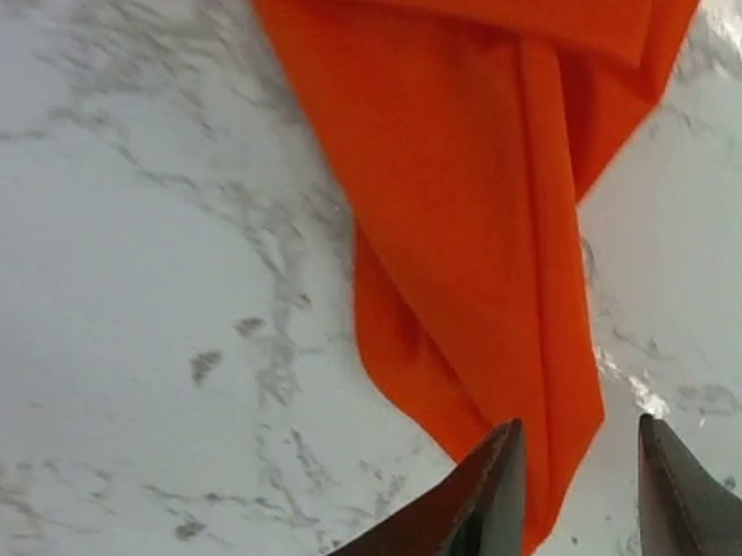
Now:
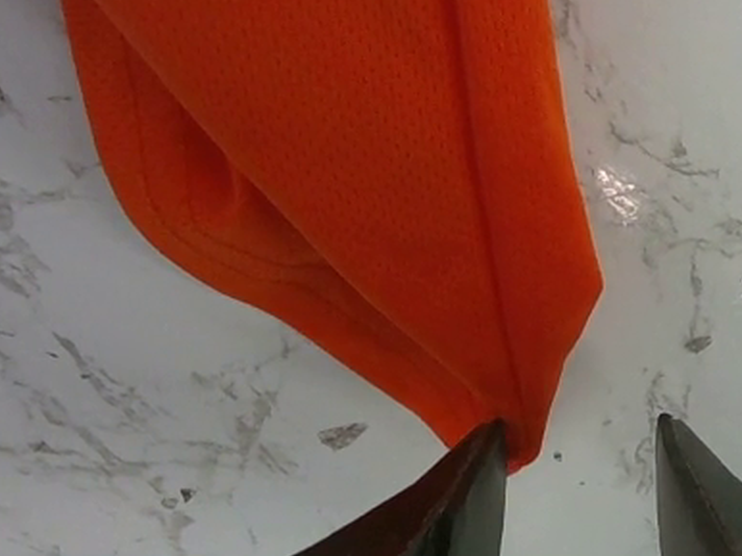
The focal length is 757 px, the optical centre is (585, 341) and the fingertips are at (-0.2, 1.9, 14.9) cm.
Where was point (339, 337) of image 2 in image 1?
[454, 440]
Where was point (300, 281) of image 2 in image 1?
[438, 407]
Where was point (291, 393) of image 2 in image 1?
[414, 478]
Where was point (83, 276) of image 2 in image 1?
[317, 397]
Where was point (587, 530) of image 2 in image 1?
out of view
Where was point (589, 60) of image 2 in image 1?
[602, 296]
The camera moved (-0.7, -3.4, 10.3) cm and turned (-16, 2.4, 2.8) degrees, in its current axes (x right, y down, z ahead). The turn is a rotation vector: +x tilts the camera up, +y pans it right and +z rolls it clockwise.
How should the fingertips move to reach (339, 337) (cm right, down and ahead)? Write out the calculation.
In image 1: (454, 440)
Lens distortion: small
With the camera's turn undone = (454, 440) rotated by (16, -2.4, -2.8) degrees = (421, 234)
Shift in y = 234 - 337 = -103 px
Pixels from centre = 234 - 341 = -107 px
Depth = (focal length * move down - pixels from centre * move ahead) / shift = (757 * (-3.4) - (-107) * 10.3) / (-103) = (-2573.8 - (-1102.1)) / (-103) = -1471.7 / (-103) = 14.3 cm
Right of the camera = (x - centre x) * depth / focal length = (339 - 585) * 14.3 / 757 = -4.6 cm
Down from the camera = (y - centre y) * depth / focal length = (337 - 341) * 14.3 / 757 = -0.1 cm
From the fingertips = (right, down, depth) - fingertips = (-4.6, -0.1, 14.3) - (-0.2, 1.9, 14.9) = (-4.4, -2.0, -0.6) cm
Between the fingers? maybe
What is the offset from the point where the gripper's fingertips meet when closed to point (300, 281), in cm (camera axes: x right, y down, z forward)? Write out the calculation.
In image 1: (438, 407)
Lens distortion: small
With the camera's turn undone = (438, 407) rotated by (16, -2.4, -2.8) degrees = (401, 201)
Shift in x = 401 - 300 = 101 px
Pixels from centre = 401 - 585 = -184 px
Depth = (focal length * move right - pixels from centre * move ahead) / shift = (757 * (-0.7) - (-184) * 10.3) / 101 = (-529.9 - (-1895.2)) / 101 = 1365.3 / 101 = 13.5 cm
Right of the camera = (x - centre x) * depth / focal length = (300 - 585) * 13.5 / 757 = -5.1 cm
Down from the camera = (y - centre y) * depth / focal length = (281 - 341) * 13.5 / 757 = -1.1 cm
From the fingertips = (right, down, depth) - fingertips = (-5.1, -1.1, 13.5) - (-0.2, 1.9, 14.9) = (-4.9, -3.0, -1.4) cm
Between the fingers? no
